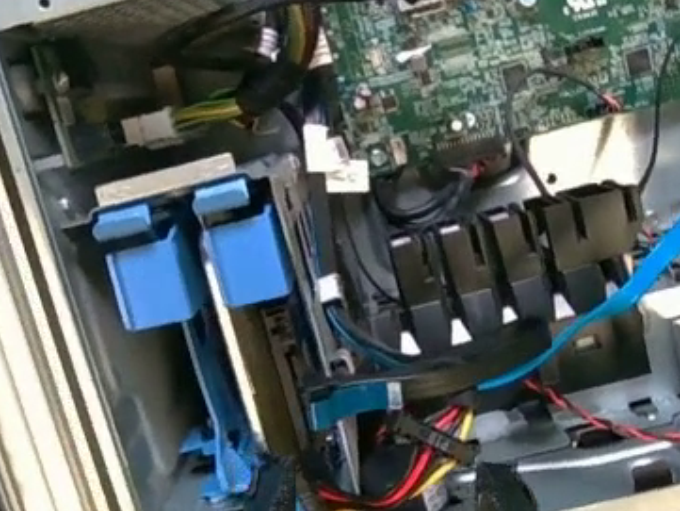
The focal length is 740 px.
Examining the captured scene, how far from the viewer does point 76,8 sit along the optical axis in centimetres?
20.7

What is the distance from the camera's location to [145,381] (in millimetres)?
279

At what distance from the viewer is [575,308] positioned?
0.29 meters

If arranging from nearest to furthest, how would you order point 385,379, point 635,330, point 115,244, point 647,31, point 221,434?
point 385,379
point 115,244
point 221,434
point 635,330
point 647,31

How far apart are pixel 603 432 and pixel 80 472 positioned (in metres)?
0.29

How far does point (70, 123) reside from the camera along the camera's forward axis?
241mm

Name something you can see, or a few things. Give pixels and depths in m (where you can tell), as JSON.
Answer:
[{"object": "disk", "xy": [249, 264], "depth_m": 0.232}, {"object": "light blue cable", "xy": [663, 255]}]

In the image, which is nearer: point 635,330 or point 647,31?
point 635,330

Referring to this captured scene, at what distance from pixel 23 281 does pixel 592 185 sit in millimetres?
292

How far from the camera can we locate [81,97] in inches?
9.73

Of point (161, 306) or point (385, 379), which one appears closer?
point (385, 379)

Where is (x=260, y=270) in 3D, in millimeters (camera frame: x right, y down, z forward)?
(-25, 5, 232)

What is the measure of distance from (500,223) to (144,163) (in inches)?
5.51

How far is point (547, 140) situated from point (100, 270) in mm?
232

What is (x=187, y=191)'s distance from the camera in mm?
233

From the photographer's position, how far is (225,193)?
0.22 meters

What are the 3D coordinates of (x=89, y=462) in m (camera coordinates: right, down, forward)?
(-0.139, 0.115, 0.416)

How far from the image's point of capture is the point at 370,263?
38.7cm
